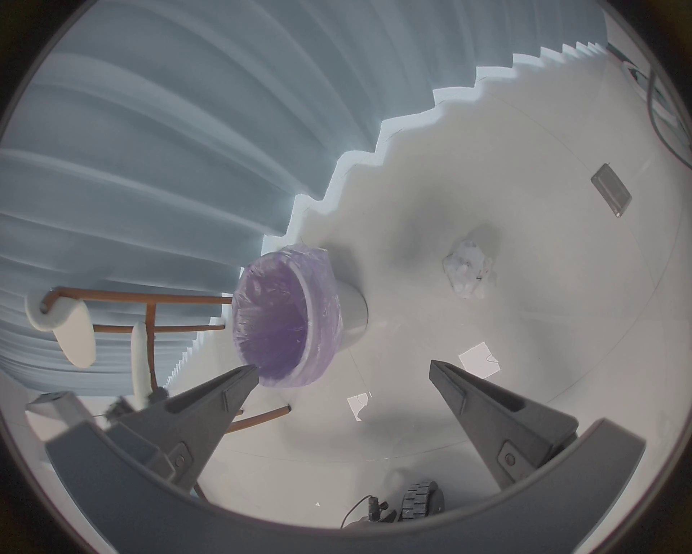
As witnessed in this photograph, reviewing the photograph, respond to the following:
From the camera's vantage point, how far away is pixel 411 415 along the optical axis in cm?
36.2

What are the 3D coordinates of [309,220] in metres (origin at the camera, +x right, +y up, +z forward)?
(-0.123, 0.195, 0.626)

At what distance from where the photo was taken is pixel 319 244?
1.904 ft

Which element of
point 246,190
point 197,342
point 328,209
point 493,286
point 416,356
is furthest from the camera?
point 197,342

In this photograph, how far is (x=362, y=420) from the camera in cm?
42.1

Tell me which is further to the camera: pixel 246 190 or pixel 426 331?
pixel 246 190

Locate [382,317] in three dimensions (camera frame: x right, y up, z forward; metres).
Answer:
(0.093, -0.099, 0.441)

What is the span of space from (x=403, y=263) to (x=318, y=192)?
0.325 metres

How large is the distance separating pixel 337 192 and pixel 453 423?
2.329 ft

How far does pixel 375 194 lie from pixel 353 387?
1.743ft

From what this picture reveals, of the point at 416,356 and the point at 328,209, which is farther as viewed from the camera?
the point at 328,209

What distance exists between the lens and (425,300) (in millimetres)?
394

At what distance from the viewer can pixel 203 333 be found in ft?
3.245

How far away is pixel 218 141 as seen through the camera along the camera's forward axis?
33.1 centimetres

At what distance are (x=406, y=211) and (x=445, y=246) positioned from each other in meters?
0.133

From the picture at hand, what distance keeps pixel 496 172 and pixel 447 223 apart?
0.624 feet

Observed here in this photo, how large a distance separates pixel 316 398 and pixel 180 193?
2.168 ft

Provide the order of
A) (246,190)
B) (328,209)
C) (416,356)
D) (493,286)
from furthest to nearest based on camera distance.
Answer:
(328,209), (246,190), (416,356), (493,286)

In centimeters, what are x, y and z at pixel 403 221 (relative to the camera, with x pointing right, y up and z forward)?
(14.8, 13.9, 44.8)

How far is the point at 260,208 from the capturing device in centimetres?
51.4

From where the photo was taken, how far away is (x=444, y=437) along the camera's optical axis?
310mm

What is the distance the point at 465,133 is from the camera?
0.379 meters

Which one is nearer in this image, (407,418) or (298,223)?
(407,418)
